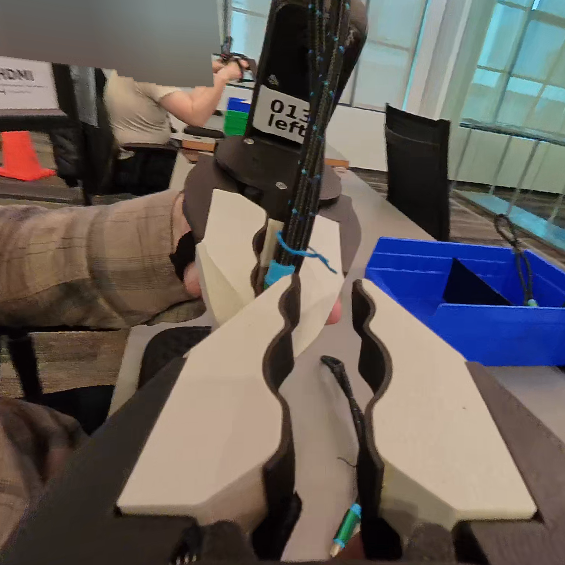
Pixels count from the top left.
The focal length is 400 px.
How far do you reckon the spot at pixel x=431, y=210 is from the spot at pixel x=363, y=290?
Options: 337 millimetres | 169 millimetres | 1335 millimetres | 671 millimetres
1335 millimetres
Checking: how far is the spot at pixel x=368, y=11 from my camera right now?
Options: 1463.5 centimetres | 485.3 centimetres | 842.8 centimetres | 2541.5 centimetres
485.3 centimetres
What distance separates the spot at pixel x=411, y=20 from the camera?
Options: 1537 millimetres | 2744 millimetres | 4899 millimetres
4899 millimetres
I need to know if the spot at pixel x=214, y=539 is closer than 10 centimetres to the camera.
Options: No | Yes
Yes
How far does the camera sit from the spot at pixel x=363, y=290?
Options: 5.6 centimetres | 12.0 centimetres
12.0 centimetres
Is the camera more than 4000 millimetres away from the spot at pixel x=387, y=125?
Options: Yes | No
No
